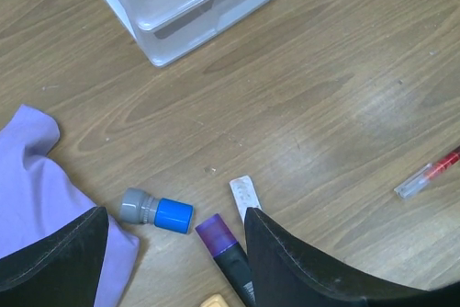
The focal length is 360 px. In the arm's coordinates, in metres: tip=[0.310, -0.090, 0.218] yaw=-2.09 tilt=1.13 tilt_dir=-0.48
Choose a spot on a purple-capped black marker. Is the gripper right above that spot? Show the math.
Purple-capped black marker: pixel (223, 246)
Spot straight below the gripper: (200, 243)
Gap right in the picture ≈ 0.022 m
Gap up in the picture ≈ -0.005 m
Picture right, in the arm's axes = (cos(yaw), sin(yaw)) = (cos(-2.09), sin(-2.09)) = (-0.496, -0.868)
Picture up, in the arm's axes = (-sin(yaw), cos(yaw)) = (0.868, -0.496)
Move = gap right · picture right + gap up · picture up = 0.022 · (-0.496, -0.868) + (-0.005) · (0.868, -0.496) = (-0.015, -0.017) m
Target = tip + move = (0.310, -0.090) + (-0.015, -0.017) = (0.295, -0.107) m
Distance to move = √((-0.015)² + (-0.017)²) = 0.023 m
Lined up (within 0.02 m)? 0.023 ≥ 0.02, so no
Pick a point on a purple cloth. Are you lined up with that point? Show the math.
Purple cloth: pixel (17, 198)
Spot straight below the gripper: (200, 243)
Gap right in the picture ≈ -0.159 m
Gap up in the picture ≈ 0.037 m
Picture right, in the arm's axes = (cos(yaw), sin(yaw)) = (cos(-2.09), sin(-2.09)) = (-0.496, -0.868)
Picture up, in the arm's axes = (-sin(yaw), cos(yaw)) = (0.868, -0.496)
Move = gap right · picture right + gap up · picture up = -0.159 · (-0.496, -0.868) + 0.037 · (0.868, -0.496) = (0.111, 0.120) m
Target = tip + move = (0.310, -0.090) + (0.111, 0.120) = (0.421, 0.030) m
Distance to move = √(0.111² + 0.120²) = 0.163 m
Lined up (within 0.02 m)? 0.163 ≥ 0.02, so no
